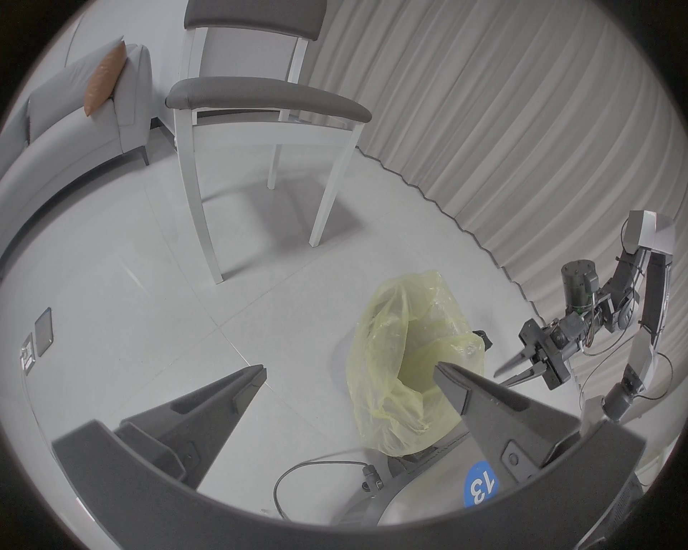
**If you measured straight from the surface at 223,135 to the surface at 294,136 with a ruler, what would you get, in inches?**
Just about 4.8 in.

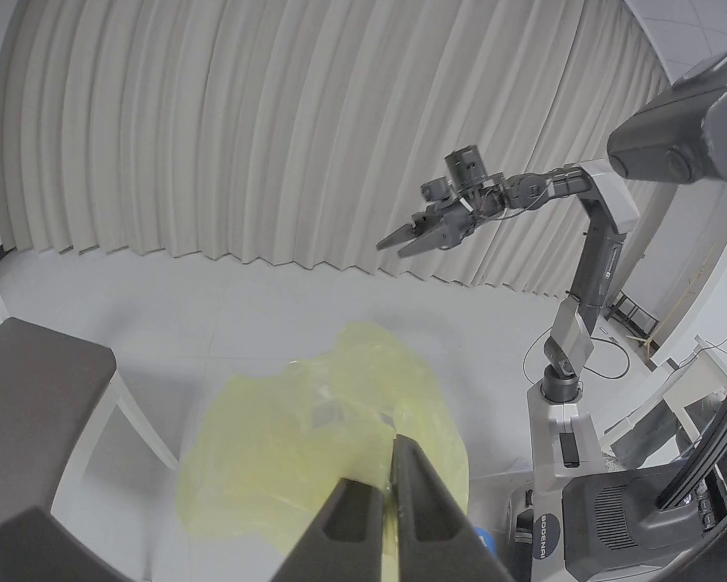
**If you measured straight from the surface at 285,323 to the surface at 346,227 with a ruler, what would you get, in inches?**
Just about 25.4 in.

